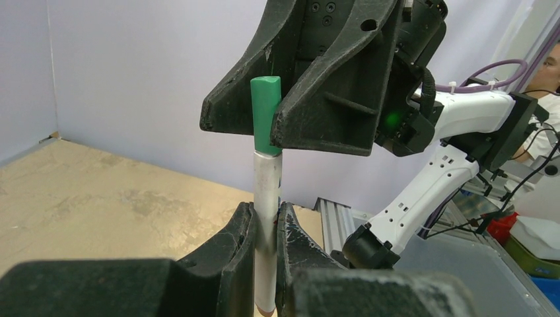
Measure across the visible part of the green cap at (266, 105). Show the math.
True size ~ 3.1 cm
Edges: (265, 77), (270, 155)
Size in the image = sqrt((270 - 265)**2 + (155 - 77)**2) = 78 px
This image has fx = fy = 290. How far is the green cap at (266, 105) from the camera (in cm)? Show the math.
Distance from the camera = focal length * true size / size in the image = 290 * 3.1 / 78 = 11.5 cm
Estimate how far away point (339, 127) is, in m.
0.147
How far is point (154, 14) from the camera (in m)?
0.621
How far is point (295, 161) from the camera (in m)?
0.760
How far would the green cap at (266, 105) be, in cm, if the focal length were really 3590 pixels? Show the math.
Distance from the camera = focal length * true size / size in the image = 3590 * 3.1 / 78 = 142.7 cm
